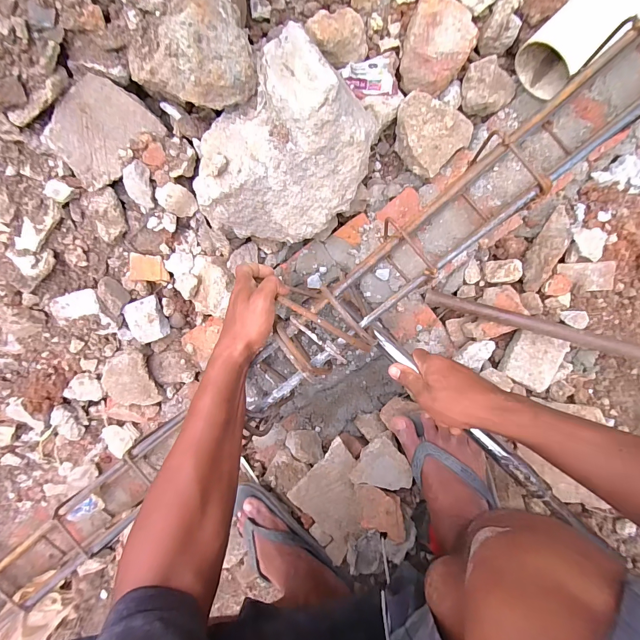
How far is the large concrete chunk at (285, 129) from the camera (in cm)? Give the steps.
Edge pixels: (325, 59), (213, 228)
Actual span: about 28.2 cm
Span in the image = sqrt((325 - 213)^2 + (228 - 59)^2) = 203 px
Focal length: about 350 px
Depth = focal length * actual span / span in the image = 350 * 28.2 / 203 = 48.6 cm
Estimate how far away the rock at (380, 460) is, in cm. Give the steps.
Edge pixels: (349, 476), (412, 476)
Actual span: about 9.8 cm
Span in the image = 412 - 349 = 63 px
Depth = focal length * actual span / span in the image = 350 * 9.8 / 63 = 54.4 cm
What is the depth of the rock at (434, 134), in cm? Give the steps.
Edge pixels: (398, 107), (468, 145)
Actual span: about 12.3 cm
Span in the image = sqrt((468 - 398)^2 + (145 - 107)^2) = 80 px
Depth = focal length * actual span / span in the image = 350 * 12.3 / 80 = 53.8 cm
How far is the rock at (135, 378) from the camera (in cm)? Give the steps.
Edge pixels: (118, 352), (144, 406)
Actual span: about 10.9 cm
Span in the image = sqrt((144 - 118)^2 + (406 - 352)^2) = 60 px
Depth = focal length * actual span / span in the image = 350 * 10.9 / 60 = 63.6 cm
